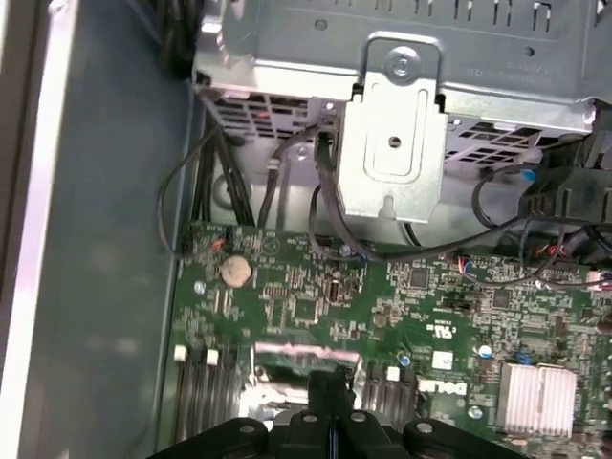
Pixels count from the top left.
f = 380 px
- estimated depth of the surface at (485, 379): 25.6 cm.
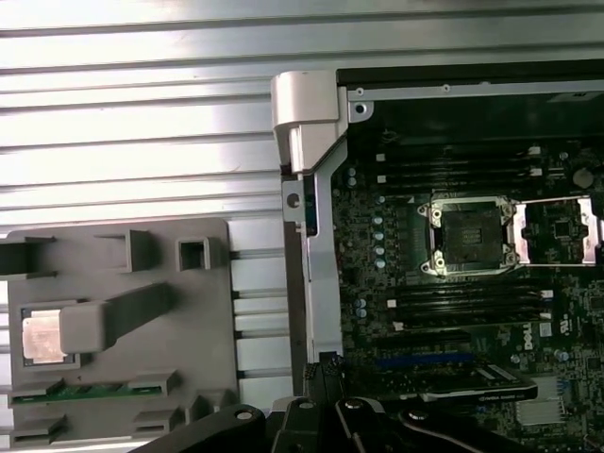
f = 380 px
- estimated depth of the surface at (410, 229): 35.9 cm.
